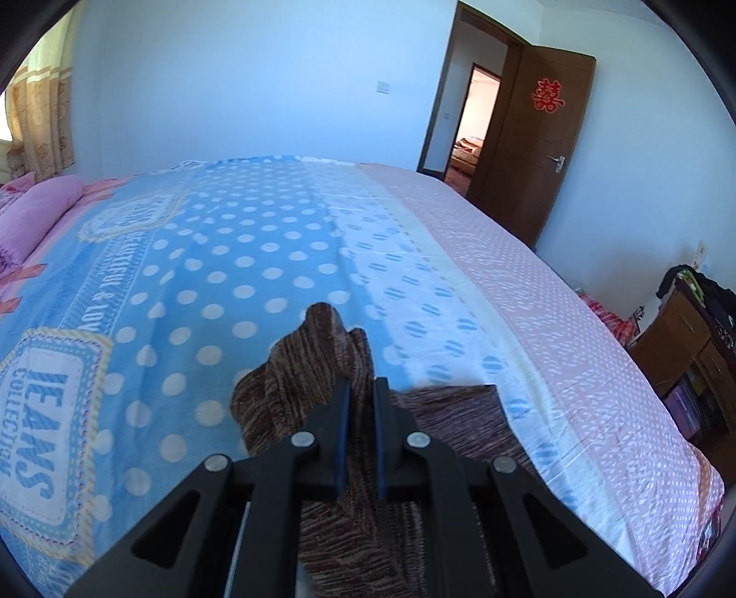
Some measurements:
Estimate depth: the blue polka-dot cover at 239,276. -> 15.7 in.
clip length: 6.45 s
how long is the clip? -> 6.45 s
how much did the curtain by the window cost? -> i can't tell its price from a photo.
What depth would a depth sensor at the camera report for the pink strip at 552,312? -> 19.1 in.
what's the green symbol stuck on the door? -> the symbol on the door is actually red, not green.
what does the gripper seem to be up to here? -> it looks like it's handling or folding a piece of brown knitted-looking fabric on a bed.
